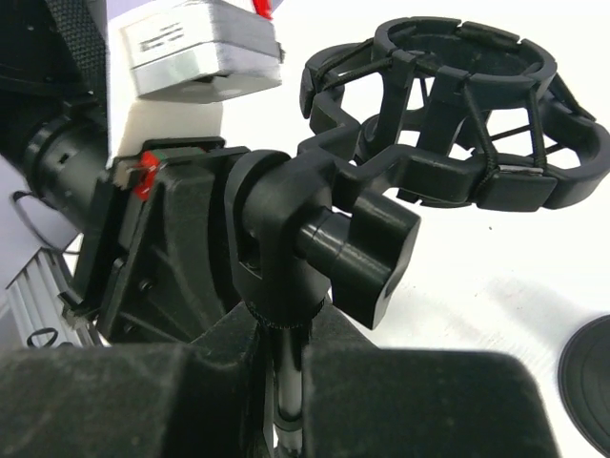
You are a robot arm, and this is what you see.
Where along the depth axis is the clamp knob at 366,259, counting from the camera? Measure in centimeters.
Around 6.9cm
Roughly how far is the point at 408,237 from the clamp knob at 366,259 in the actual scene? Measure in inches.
Around 0.3in
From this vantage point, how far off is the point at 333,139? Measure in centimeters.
Around 9.7cm
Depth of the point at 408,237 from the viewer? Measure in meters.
Around 0.065m
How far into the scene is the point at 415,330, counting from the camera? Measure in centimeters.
Around 33.2cm
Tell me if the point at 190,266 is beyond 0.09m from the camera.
Yes
